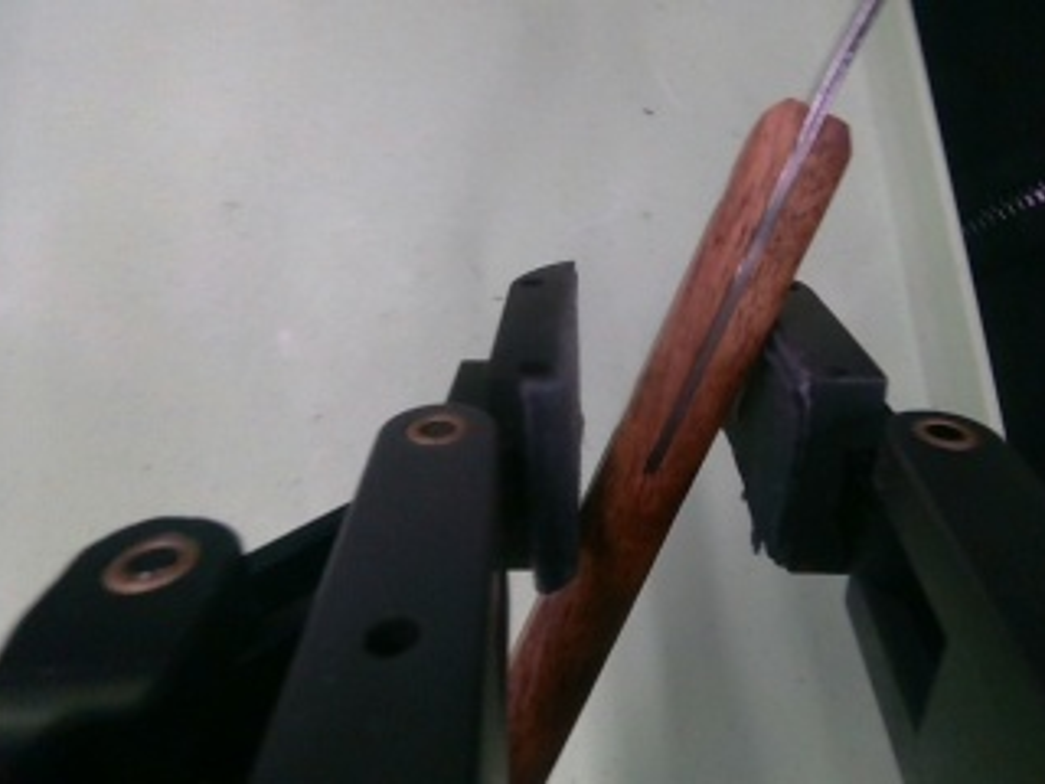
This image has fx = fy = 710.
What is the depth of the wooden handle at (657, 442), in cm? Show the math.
Actual size ≈ 1.2 cm
Edges: (619, 425), (702, 463)
Apparent size = √((702 - 619)² + (463 - 425)²) = 91 px
Depth = focal length · actual size / apparent size = 710 · 1.2 / 91 = 9.4 cm
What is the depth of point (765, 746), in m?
0.149
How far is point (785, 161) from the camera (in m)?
0.084
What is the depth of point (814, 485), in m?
0.086
